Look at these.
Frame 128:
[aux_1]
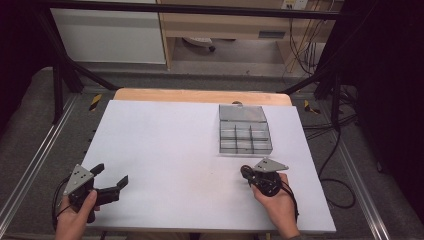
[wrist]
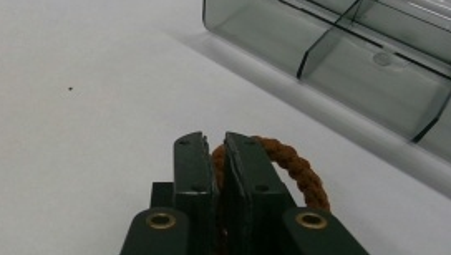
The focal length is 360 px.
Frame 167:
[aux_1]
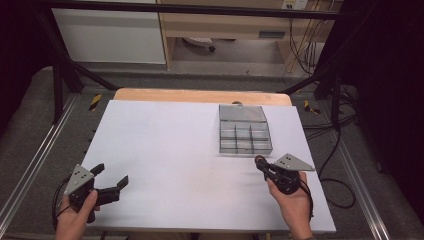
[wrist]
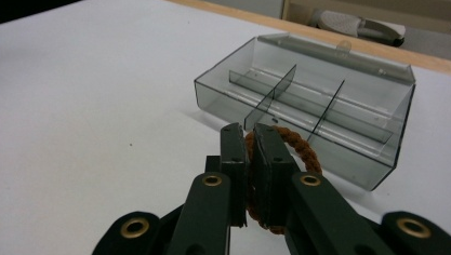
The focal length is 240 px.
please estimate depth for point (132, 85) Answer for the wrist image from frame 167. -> 30.2 cm
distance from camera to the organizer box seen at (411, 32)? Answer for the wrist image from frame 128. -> 19.8 cm
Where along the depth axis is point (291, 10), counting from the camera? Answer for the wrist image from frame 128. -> 15.9 cm
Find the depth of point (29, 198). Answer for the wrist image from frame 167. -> 19.2 cm
